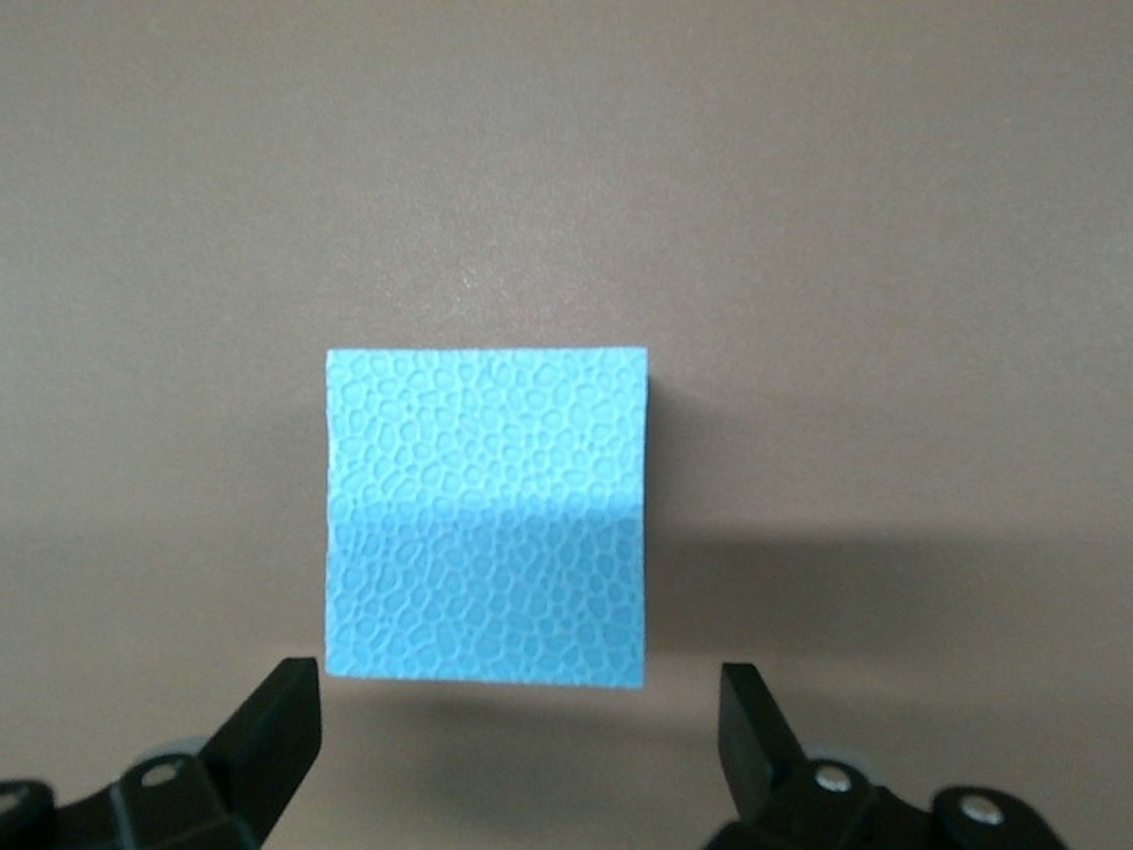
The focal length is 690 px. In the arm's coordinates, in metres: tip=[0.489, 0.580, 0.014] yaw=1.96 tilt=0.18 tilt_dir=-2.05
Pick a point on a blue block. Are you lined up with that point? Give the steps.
Blue block: pixel (489, 514)
Spot straight below the gripper: (537, 653)
Gap right in the picture ≈ 0.002 m
Gap up in the picture ≈ 0.044 m
Picture right, in the arm's axes = (cos(yaw), sin(yaw)) = (cos(1.96), sin(1.96)) = (-0.379, 0.925)
Picture up, in the arm's axes = (-sin(yaw), cos(yaw)) = (-0.925, -0.379)
Move = gap right · picture right + gap up · picture up = 0.002 · (-0.379, 0.925) + 0.044 · (-0.925, -0.379) = (-0.041, -0.015) m
Target = tip + move = (0.489, 0.580) + (-0.041, -0.015) = (0.448, 0.565) m
Length of the move = √((-0.041)² + (-0.015)²) = 0.044 m
Lined up (within 0.02 m)? 0.044 ≥ 0.02, so no
